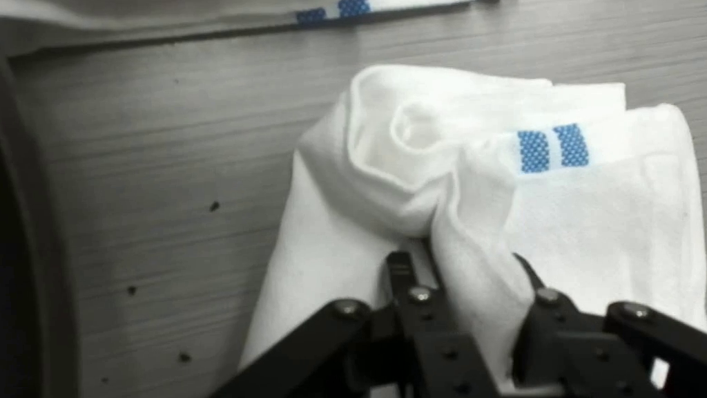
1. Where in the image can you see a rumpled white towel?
x=594, y=229
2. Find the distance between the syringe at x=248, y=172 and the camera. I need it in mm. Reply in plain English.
I'd need a view that shows the syringe, and this one doesn't.
